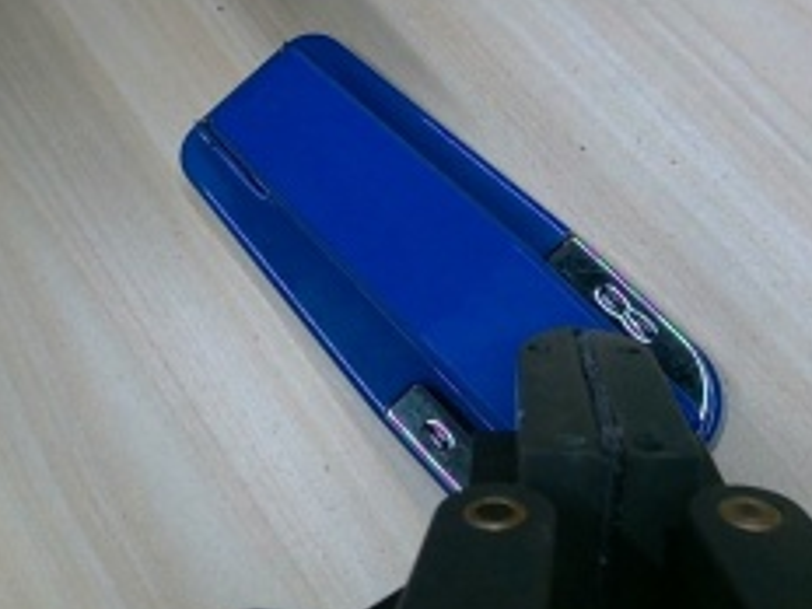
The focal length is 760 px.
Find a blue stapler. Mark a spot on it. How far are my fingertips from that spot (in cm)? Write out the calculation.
Where the fingertips would meet: at (570, 390), depth ≈ 11.2 cm
Blue stapler: at (425, 267), depth ≈ 15.4 cm
Ahead = object depth − fingertip depth = 15.4 − 11.2 = 4.2 cm
Right of the fingertips ≈ -2.6 cm
Down from the fingertips ≈ -2.2 cm
Straight-line distance = √(ahead² + right² + down²) = √(4.2² + (-2.6)² + (-2.2)²) = 5.4 cm
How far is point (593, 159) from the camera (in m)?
0.176
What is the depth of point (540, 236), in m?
0.160
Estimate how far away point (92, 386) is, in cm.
17.7
